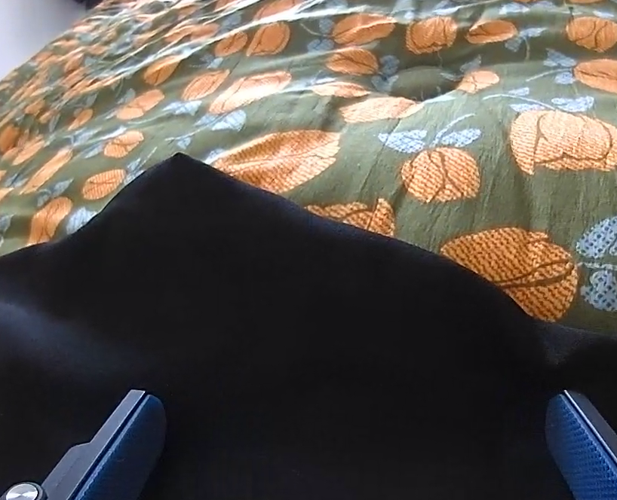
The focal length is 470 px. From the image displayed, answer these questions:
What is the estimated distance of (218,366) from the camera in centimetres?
12.1

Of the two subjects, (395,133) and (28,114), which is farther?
(28,114)

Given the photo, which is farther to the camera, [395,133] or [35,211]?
[35,211]

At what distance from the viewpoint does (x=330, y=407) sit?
108 millimetres

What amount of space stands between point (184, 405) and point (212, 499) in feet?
0.09

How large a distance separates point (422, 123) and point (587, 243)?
0.09m

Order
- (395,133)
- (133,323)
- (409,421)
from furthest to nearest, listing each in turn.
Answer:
(395,133) > (133,323) > (409,421)

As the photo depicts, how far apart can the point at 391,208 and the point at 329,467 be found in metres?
0.09

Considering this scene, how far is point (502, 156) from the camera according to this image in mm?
150

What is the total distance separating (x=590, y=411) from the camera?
85mm

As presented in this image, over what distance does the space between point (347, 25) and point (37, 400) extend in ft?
0.92

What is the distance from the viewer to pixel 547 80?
0.653 ft

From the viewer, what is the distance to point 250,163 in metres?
0.20

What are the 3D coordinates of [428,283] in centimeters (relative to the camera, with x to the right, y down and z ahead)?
(3.1, 0.9, 11.8)

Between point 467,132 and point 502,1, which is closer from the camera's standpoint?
point 467,132

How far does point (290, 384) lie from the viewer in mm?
114

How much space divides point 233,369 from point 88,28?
0.93 m

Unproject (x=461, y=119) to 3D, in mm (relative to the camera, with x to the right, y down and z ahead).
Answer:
(61, -54, 177)

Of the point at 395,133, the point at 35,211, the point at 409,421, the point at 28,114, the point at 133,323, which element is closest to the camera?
the point at 409,421

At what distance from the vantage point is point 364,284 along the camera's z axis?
123mm

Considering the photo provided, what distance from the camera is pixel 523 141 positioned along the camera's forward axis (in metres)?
0.15

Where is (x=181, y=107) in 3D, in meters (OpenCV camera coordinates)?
(-0.082, -0.090, 0.278)

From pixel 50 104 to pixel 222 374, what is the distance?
0.45 meters
